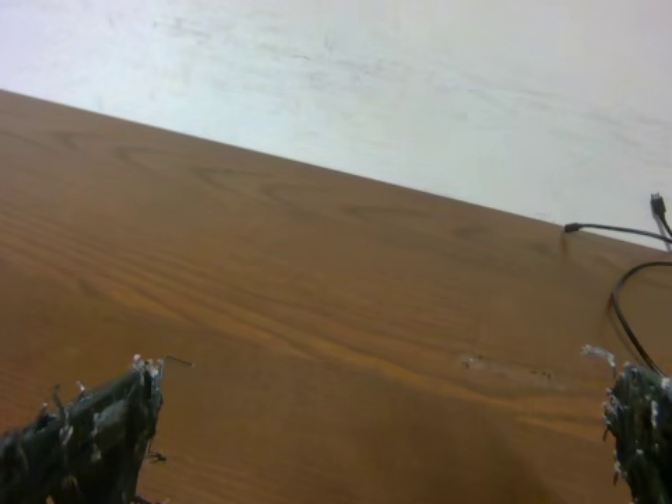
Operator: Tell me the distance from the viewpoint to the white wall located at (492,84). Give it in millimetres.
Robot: 527 mm
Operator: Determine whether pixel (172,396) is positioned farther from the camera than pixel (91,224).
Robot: no
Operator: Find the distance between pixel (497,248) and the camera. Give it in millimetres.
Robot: 501 mm
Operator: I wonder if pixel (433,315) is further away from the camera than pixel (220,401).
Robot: yes
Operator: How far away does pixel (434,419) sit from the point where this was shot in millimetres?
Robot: 297 mm
